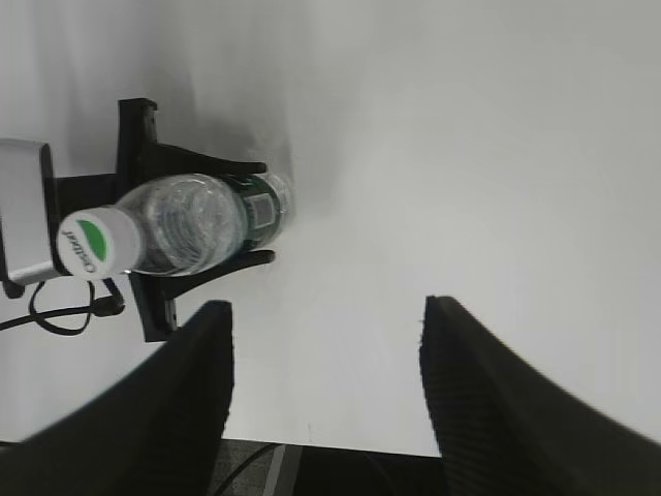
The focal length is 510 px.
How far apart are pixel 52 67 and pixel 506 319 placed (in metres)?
0.399

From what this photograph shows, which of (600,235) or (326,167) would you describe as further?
(326,167)

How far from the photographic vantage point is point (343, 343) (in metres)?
0.385

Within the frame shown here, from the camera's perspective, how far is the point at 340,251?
37.1cm

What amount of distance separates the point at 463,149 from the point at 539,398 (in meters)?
0.271

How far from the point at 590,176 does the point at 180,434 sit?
0.985ft

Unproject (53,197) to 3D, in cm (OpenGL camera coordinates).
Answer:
(-14.3, 1.6, -26.0)

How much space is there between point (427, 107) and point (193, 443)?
0.931ft

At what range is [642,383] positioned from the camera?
32.6 centimetres

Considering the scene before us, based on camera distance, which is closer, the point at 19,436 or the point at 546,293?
the point at 546,293

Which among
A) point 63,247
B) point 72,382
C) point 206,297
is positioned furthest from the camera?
point 72,382

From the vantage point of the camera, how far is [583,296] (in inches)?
12.87

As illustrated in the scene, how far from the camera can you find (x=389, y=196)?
35.2 centimetres

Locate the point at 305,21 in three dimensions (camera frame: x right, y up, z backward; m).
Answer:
(-0.019, 0.141, -0.346)

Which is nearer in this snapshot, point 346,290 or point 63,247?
point 63,247

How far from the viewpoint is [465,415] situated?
91 mm

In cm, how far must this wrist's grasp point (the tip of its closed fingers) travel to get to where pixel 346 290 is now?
25.6

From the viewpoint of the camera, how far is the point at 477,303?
0.349 meters

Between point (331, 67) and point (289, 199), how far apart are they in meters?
0.096

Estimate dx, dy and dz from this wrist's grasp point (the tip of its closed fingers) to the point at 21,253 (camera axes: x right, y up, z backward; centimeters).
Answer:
(-15.4, 1.3, -13.3)

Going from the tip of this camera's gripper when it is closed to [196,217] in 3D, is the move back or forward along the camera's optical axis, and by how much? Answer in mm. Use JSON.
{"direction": "forward", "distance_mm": 151}

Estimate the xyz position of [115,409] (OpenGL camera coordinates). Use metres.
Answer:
(-0.032, -0.026, -0.074)

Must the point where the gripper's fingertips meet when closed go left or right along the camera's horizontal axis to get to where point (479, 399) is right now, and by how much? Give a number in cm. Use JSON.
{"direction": "right", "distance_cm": 2.5}

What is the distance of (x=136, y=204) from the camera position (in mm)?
258

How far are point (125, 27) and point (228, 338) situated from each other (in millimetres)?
350

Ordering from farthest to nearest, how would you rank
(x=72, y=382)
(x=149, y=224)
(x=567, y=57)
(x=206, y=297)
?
(x=72, y=382)
(x=206, y=297)
(x=567, y=57)
(x=149, y=224)

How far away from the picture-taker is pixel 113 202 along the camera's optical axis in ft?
1.003
